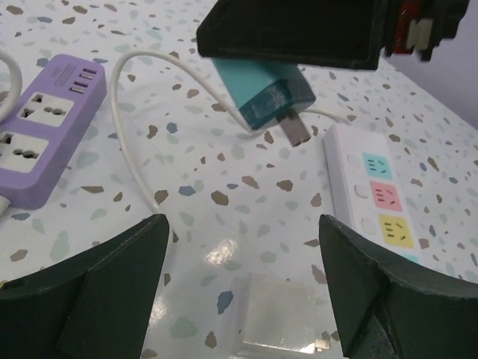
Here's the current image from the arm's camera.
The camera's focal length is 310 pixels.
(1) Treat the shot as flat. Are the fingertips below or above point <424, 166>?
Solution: below
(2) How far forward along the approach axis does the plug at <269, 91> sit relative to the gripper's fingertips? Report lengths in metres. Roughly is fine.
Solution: roughly 0.03 metres
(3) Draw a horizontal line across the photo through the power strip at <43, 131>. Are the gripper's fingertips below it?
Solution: yes
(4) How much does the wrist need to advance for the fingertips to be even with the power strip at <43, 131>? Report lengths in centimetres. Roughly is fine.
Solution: roughly 11 centimetres
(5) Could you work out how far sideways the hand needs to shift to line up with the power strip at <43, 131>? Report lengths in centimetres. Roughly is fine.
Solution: left by 17 centimetres
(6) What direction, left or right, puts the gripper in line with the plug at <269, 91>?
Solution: right
